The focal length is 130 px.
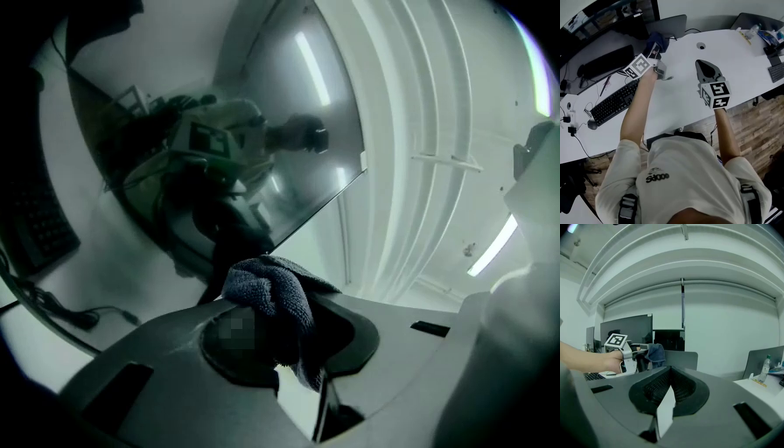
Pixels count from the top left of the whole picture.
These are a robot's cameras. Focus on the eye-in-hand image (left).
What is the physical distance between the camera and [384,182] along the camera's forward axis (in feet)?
2.58

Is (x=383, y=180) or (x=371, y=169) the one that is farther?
(x=383, y=180)

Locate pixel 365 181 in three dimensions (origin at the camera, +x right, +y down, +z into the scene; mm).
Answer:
(506, -257, 711)

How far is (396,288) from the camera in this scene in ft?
4.51

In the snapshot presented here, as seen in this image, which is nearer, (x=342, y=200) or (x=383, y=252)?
(x=342, y=200)

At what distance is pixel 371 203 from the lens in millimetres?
814

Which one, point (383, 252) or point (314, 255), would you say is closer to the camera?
point (314, 255)

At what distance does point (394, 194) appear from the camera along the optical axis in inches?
31.23

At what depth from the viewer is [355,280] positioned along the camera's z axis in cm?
156.3

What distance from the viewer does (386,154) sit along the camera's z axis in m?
0.66

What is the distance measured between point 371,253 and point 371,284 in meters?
0.75

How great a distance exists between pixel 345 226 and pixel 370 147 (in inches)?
25.31

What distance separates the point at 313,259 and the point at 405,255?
3.231ft

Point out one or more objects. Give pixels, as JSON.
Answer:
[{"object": "dark blue-grey cloth", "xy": [271, 293]}, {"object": "dark monitor screen", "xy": [219, 147]}]

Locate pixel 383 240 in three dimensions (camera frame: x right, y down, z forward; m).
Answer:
(0.971, 0.161, 1.097)

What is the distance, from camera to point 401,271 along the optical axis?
3.742ft

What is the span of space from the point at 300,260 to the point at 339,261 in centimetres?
65.3

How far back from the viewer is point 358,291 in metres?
1.62
